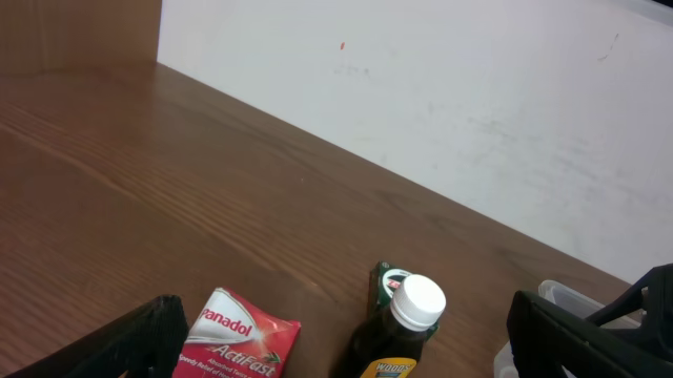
At what distance from the camera does point (587, 163) appear?

52.4cm.

At what distance from the camera does point (510, 217) appear?

59.5cm.

At what distance from the camera does point (239, 312) appear?

24.1cm.

At what distance from the camera does point (586, 57) appear?

47.3cm.

At what distance from the camera does point (237, 98) appear?

65.6cm.

At what distance from the camera does point (533, 61) appear?

49.2cm.

What's the camera's distance to point (493, 343)?

35.1cm.

